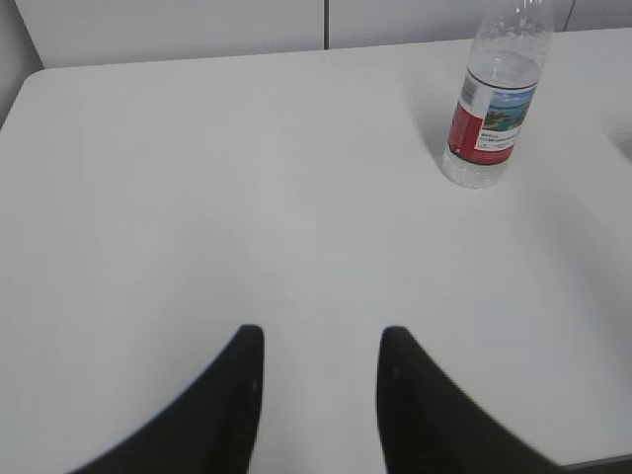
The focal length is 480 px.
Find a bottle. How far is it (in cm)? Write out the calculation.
Location: (512, 43)
Endpoints: (465, 79), (530, 100)
Apparent size = sqrt((530 - 465)^2 + (100 - 79)^2) = 68 px
Actual size: about 5.8 cm
Depth = focal length * actual size / apparent size = 480 * 5.8 / 68 = 40.9 cm
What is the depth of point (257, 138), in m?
0.56
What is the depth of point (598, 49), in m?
0.69
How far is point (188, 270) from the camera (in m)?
0.43
